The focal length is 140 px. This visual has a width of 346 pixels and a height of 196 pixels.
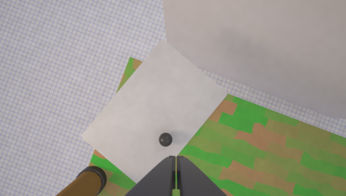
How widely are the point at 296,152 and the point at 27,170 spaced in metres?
2.099

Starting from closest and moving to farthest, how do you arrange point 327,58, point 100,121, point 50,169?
point 100,121 → point 327,58 → point 50,169

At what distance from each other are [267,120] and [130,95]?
46.0cm

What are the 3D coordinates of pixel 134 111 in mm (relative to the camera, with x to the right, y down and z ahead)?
(-126, 45, 455)

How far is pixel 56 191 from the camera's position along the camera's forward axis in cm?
135.7

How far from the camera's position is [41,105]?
1.365m

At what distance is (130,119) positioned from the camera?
45.5 centimetres

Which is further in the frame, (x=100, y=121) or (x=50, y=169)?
(x=50, y=169)

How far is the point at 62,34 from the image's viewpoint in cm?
137.3

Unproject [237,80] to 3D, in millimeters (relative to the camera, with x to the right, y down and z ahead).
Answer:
(603, -170, 1306)

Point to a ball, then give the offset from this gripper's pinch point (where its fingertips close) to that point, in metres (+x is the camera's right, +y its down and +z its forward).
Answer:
(165, 139), offset (-0.025, 0.056, 0.268)

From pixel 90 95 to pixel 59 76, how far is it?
364 mm

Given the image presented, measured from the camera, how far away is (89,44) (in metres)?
1.372

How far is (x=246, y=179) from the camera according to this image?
1.498 feet

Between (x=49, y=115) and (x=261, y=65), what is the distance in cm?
186.7

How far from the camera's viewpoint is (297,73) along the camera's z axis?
2.579 ft

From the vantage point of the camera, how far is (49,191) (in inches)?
53.41
